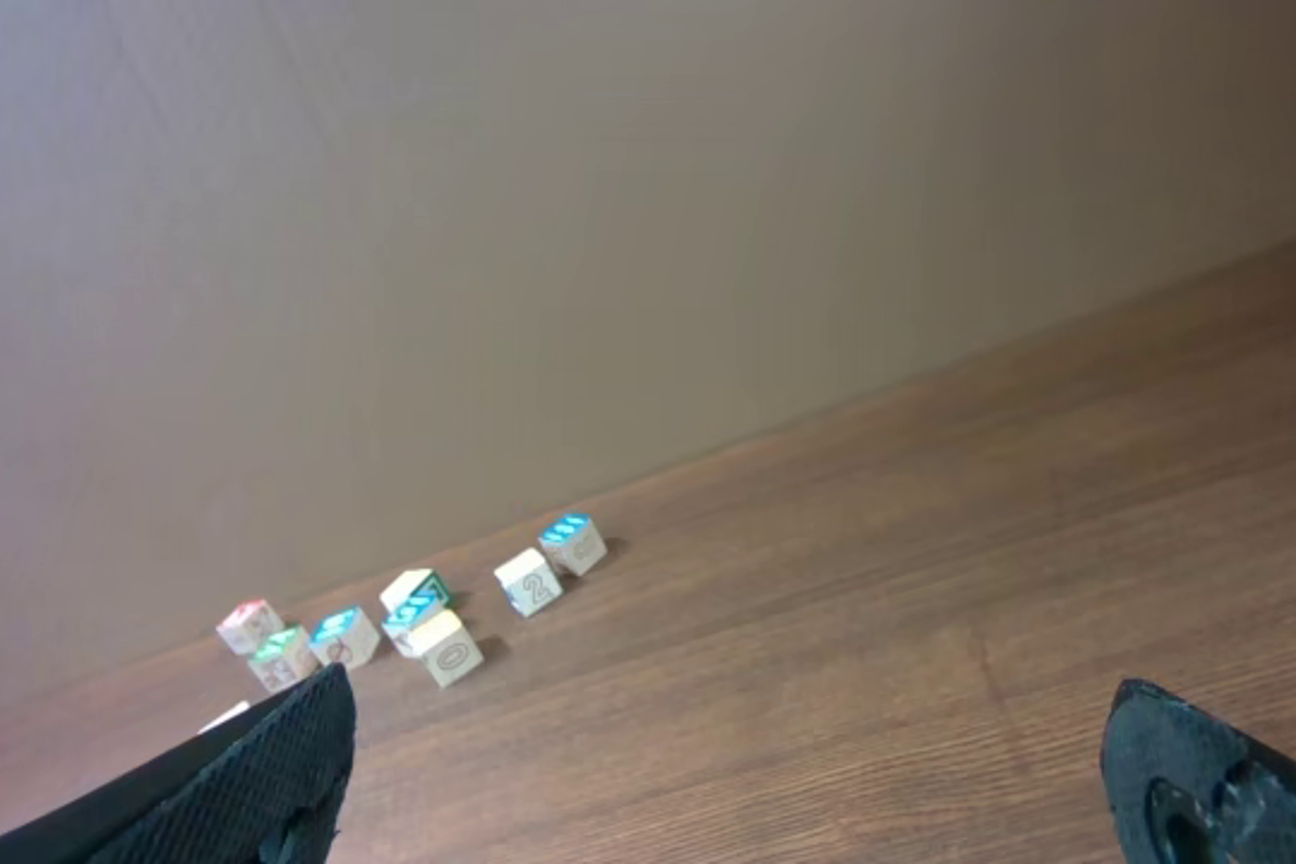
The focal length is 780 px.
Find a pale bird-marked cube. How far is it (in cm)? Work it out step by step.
Pixel: (445, 649)
Endpoints: (427, 621), (461, 673)
Size in the image = √((461 - 427)² + (673 - 621)²) = 62 px
True size ≈ 3.9 cm
Depth = focal length · true size / size in the image = 780 · 3.9 / 62 = 49.1 cm
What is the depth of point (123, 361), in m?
0.587
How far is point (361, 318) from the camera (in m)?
0.586
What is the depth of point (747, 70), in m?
0.537
